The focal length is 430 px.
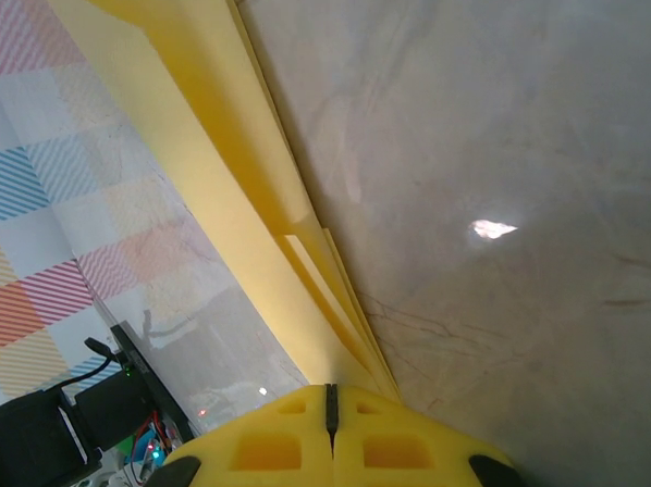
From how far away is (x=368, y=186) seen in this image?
6.2cm

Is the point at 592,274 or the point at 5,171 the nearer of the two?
the point at 592,274

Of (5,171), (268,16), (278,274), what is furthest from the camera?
(5,171)

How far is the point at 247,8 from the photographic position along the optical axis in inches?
2.62

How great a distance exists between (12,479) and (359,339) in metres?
0.403

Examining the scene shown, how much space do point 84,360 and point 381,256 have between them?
2.504ft

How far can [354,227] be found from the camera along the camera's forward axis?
0.224ft

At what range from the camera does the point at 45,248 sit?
61.5cm

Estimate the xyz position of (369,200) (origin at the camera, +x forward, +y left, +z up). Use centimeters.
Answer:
(6.3, -0.6, 0.6)

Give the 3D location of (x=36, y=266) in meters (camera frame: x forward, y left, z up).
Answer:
(0.613, 0.417, -0.034)

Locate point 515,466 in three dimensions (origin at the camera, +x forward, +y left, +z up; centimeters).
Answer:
(6.2, -2.8, -3.3)

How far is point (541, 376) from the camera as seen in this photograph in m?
0.051

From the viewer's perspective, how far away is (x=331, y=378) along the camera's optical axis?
0.091 m

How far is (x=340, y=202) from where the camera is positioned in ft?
0.225

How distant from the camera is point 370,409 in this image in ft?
0.254

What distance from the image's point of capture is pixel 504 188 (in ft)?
0.148

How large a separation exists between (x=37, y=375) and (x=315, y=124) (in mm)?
763

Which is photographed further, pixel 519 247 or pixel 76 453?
pixel 76 453

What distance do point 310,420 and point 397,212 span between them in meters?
0.039

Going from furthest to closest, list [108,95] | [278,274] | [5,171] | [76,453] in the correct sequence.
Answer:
1. [5,171]
2. [76,453]
3. [108,95]
4. [278,274]

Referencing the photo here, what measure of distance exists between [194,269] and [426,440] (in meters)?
0.106

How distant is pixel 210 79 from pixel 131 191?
0.120 m
